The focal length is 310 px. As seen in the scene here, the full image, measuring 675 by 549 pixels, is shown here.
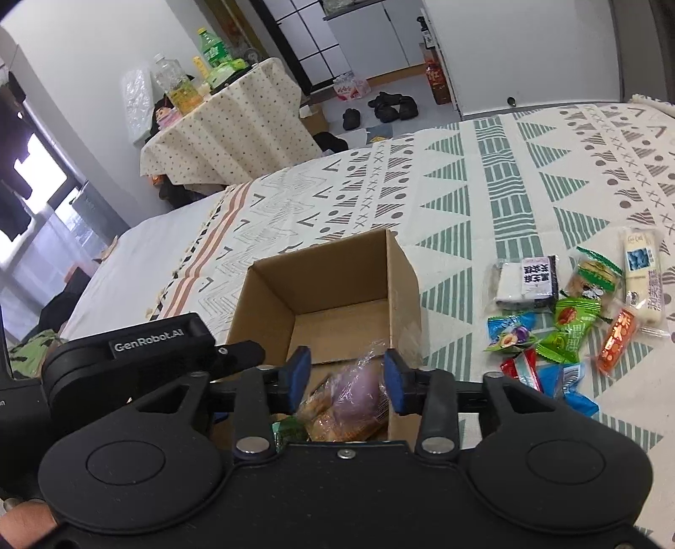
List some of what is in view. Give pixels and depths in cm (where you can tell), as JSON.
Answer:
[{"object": "open cardboard box", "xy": [329, 270], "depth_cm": 31.1}, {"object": "purple snack packet", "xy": [363, 387]}]

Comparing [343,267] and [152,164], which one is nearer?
[343,267]

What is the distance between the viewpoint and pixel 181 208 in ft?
3.024

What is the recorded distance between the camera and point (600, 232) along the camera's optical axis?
10.70 inches

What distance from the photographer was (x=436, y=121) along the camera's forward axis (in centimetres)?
153.0

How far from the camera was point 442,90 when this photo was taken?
1.560 metres

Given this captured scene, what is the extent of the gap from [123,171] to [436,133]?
161.5 centimetres

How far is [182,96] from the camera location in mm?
717

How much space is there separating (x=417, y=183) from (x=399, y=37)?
2.343m

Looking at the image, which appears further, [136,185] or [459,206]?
[136,185]

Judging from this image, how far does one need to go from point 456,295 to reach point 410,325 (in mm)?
100

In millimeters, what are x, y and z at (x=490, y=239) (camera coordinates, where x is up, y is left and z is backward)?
(44, -171, -343)

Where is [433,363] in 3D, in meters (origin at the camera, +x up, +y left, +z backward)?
(-0.080, -0.080, -0.277)

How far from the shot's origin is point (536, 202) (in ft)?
1.127

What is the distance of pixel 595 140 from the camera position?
352 millimetres

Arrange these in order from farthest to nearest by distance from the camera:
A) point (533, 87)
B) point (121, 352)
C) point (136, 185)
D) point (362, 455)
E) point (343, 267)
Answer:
point (136, 185)
point (533, 87)
point (343, 267)
point (121, 352)
point (362, 455)

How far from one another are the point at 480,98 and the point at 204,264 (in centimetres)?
144.9

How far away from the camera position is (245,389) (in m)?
0.079
